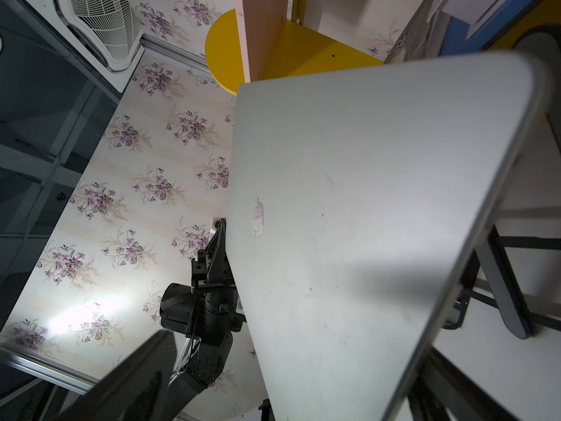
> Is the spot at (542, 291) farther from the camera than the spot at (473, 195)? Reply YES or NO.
YES
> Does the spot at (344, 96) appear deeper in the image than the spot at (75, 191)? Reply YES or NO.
NO
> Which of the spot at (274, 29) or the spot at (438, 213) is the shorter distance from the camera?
the spot at (438, 213)
